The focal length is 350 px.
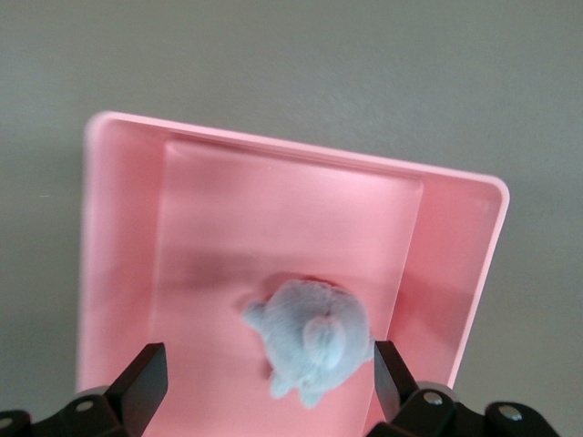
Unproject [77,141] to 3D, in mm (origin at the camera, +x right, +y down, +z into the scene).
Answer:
(-175, -63, 283)

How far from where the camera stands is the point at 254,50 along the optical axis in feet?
0.888

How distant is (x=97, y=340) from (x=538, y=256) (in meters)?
0.363

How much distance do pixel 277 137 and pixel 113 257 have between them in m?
0.150

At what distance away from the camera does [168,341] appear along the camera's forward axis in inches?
12.72

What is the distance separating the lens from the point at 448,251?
0.251 meters

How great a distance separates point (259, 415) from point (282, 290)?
0.477 ft

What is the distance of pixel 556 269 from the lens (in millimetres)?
316

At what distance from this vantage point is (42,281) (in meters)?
0.308

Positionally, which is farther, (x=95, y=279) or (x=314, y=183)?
(x=314, y=183)

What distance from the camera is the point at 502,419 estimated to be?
9.3cm

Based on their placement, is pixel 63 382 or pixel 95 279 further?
pixel 63 382

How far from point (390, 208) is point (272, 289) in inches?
4.89

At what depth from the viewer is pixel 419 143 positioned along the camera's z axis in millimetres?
289

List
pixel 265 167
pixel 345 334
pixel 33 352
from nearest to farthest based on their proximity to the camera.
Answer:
pixel 345 334, pixel 265 167, pixel 33 352

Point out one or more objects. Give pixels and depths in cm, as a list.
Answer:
- toy (314, 346): 25.6 cm

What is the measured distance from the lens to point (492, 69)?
278 millimetres

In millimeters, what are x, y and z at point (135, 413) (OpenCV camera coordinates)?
(-54, 66, 119)
